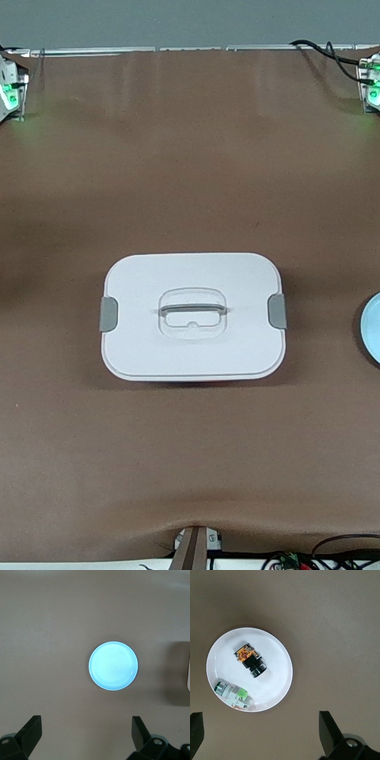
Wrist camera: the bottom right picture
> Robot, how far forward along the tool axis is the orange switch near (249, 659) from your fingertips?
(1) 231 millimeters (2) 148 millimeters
(1) 231 millimeters
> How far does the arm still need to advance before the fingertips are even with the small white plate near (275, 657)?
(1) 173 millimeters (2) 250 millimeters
(2) 250 millimeters
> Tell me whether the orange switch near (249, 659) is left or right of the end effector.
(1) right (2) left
(2) left
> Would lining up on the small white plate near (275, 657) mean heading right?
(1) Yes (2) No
(1) Yes
